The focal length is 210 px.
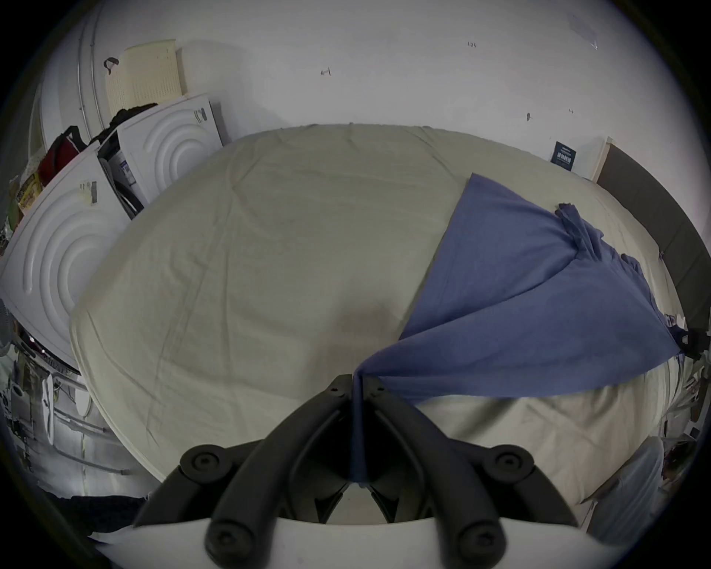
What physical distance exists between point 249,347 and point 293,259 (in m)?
0.105

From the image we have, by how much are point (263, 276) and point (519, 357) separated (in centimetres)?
27.0

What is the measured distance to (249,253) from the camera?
0.237 m

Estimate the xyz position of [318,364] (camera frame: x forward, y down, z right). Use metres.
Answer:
(0.157, 0.062, -0.029)

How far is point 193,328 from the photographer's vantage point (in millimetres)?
179

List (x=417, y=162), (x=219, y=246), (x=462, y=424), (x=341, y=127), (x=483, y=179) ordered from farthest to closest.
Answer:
1. (x=341, y=127)
2. (x=417, y=162)
3. (x=483, y=179)
4. (x=219, y=246)
5. (x=462, y=424)

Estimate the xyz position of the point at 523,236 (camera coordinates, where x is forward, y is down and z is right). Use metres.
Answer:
(0.243, -0.073, 0.250)

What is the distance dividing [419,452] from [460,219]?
0.937 ft

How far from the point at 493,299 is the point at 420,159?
367 mm

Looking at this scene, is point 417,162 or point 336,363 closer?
point 336,363

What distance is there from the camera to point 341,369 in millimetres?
154

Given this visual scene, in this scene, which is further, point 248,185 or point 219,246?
point 248,185

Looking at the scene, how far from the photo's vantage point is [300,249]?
0.234 metres

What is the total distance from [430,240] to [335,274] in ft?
0.387

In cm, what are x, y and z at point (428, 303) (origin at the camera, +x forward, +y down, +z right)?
(18.6, 1.6, 6.7)

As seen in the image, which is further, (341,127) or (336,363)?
(341,127)

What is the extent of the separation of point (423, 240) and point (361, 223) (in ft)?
0.256

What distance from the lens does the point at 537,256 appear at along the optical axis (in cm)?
21.8

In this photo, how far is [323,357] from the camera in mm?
160

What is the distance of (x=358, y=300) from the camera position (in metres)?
0.191

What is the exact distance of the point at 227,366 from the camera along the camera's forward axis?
15.5cm

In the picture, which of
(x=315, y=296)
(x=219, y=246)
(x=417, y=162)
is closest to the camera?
(x=315, y=296)

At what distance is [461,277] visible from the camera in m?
0.203
